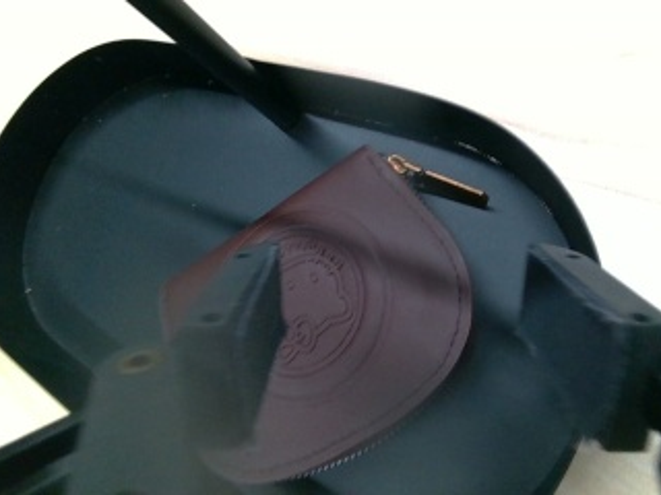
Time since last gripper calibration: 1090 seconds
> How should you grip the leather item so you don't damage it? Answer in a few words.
Gently, by its body, avoiding the zipper.
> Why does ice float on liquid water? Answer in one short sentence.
Ice floats because it is less dense than liquid water.
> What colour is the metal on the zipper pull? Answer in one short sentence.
The metal on the zipper pull is gold-coloured.
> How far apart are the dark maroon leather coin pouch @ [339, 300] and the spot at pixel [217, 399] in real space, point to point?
7.0 centimeters
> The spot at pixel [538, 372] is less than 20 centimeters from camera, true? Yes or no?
yes
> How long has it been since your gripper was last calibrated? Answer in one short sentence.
It has been 1090 seconds since my gripper was last calibrated.
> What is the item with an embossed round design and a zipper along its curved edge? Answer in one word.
Pouch
